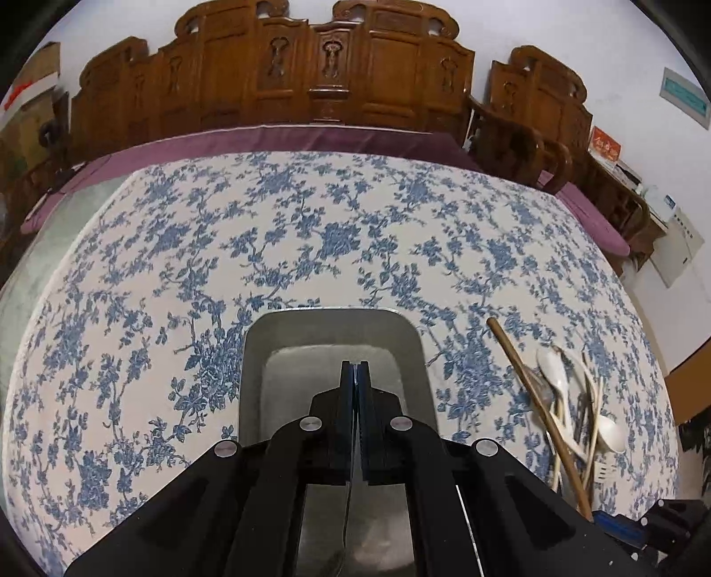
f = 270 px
20 centimeters: is the spot at pixel [464, 219] farther than that from the camera? Reply YES or NO.
=> YES
Which lies at the greater depth: the spot at pixel [330, 290] or the spot at pixel [235, 386]?
=> the spot at pixel [330, 290]
Is the spot at pixel [147, 270] further away from the camera than the spot at pixel [333, 360]? Reply YES or NO.
=> YES
